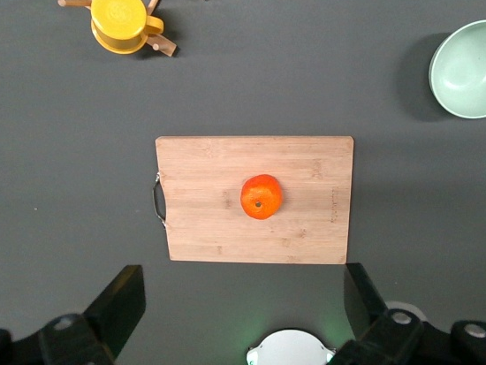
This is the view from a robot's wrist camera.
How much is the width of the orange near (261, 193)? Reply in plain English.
Close to 6.7 centimeters.
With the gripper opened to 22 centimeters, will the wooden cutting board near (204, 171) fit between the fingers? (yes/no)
no
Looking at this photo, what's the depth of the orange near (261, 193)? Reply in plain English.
The depth is 53.6 centimeters.
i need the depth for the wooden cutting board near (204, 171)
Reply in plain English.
Close to 59.0 centimeters.
